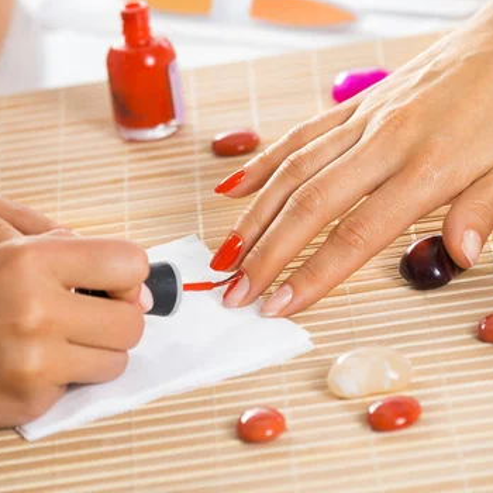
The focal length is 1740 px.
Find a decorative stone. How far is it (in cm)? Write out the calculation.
Position in the image: (369, 372)
Endpoints: (327, 379), (410, 366)
Size in the image = √((410 − 327)² + (379 − 366)²) = 84 px
True size ≈ 3.3 cm
Depth = focal length × true size / size in the image = 1740 × 3.3 / 84 = 68.4 cm
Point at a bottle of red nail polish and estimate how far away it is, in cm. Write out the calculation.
Position in the image: (144, 79)
Endpoints: (133, 2), (151, 140)
Size in the image = √((151 − 133)² + (140 − 2)²) = 139 px
True size ≈ 6.9 cm
Depth = focal length × true size / size in the image = 1740 × 6.9 / 139 = 86.4 cm
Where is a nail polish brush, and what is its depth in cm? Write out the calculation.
Position in the image: (168, 288)
Endpoints: (76, 292), (240, 278)
Size in the image = √((240 − 76)² + (292 − 278)²) = 165 px
True size ≈ 6.9 cm
Depth = focal length × true size / size in the image = 1740 × 6.9 / 165 = 72.8 cm
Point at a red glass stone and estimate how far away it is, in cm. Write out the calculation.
Position in the image: (428, 264)
Endpoints: (400, 261), (462, 269)
Size in the image = √((462 − 400)² + (269 − 261)²) = 63 px
True size ≈ 2.6 cm
Depth = focal length × true size / size in the image = 1740 × 2.6 / 63 = 71.8 cm
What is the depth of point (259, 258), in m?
0.752
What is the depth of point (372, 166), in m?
0.766
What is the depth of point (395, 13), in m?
0.975
